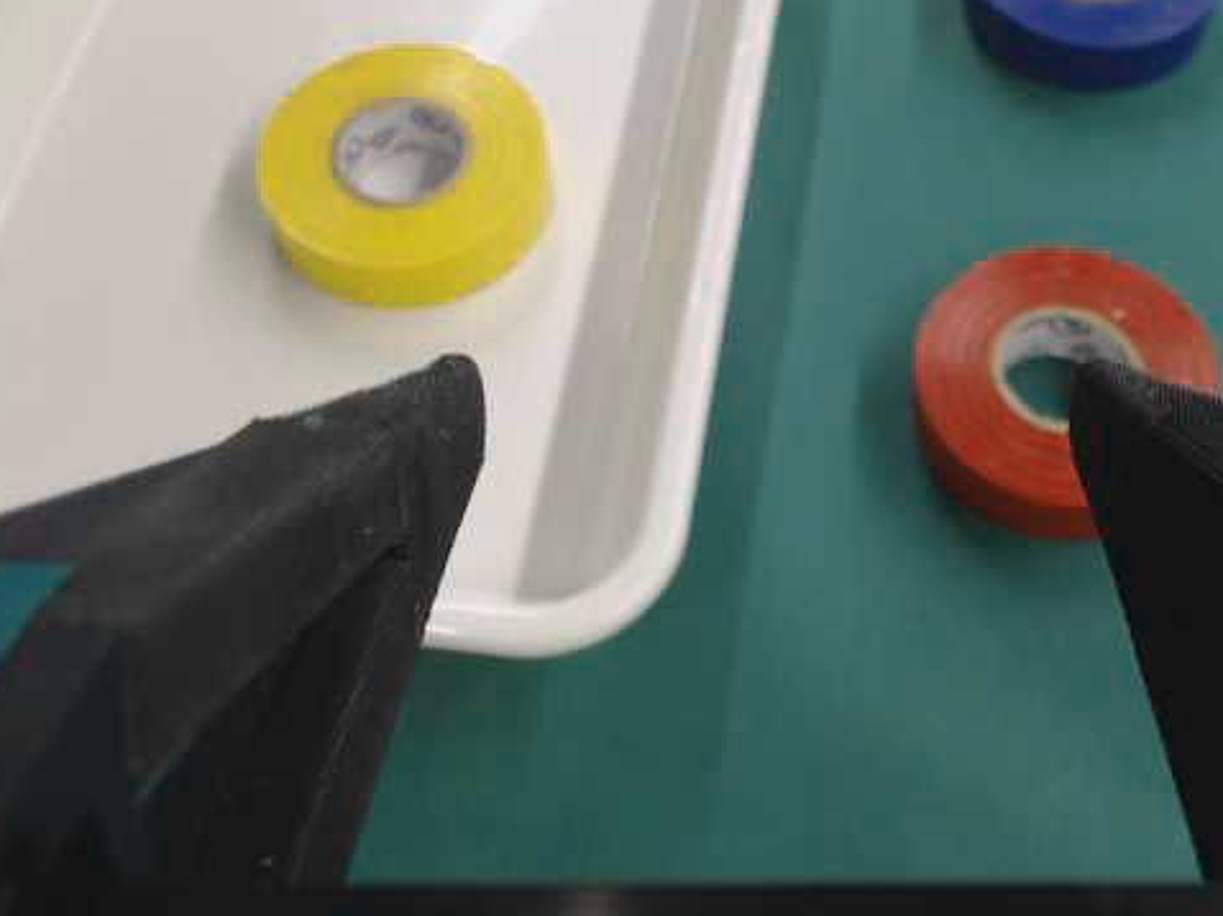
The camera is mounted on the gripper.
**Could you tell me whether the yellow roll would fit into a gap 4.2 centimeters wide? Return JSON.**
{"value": false}

